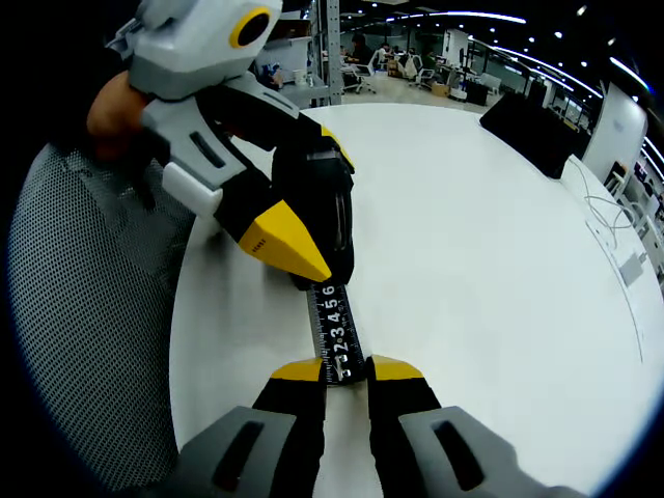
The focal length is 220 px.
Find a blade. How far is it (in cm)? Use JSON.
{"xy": [334, 323], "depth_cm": 13.1}
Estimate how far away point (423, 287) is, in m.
0.15
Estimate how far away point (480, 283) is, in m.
0.15
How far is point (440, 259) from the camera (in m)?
0.17
